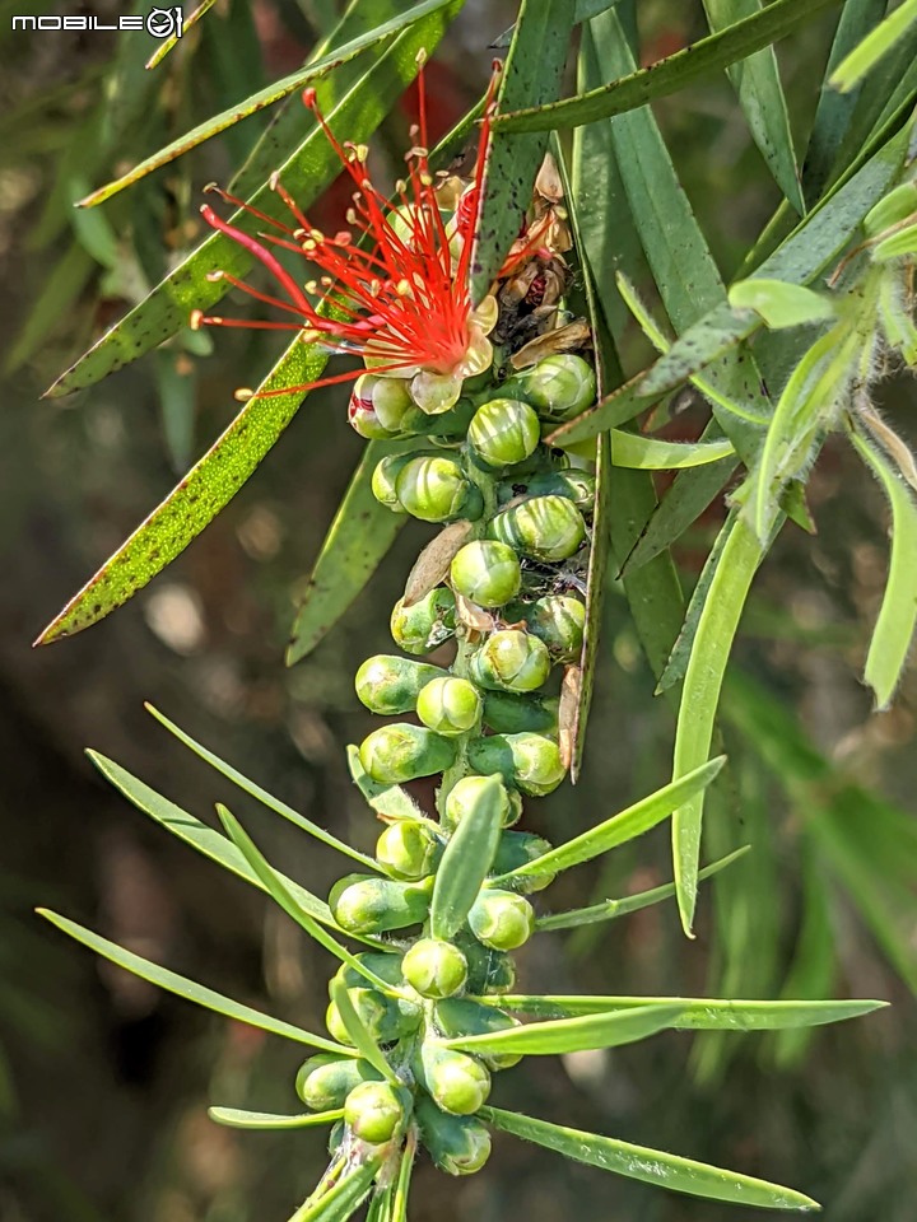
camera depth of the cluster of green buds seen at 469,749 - 18 cm.
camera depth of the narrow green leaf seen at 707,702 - 17 cm.
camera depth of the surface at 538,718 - 19 cm.
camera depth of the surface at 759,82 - 19 cm.
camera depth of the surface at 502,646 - 18 cm.
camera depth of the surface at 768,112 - 19 cm.
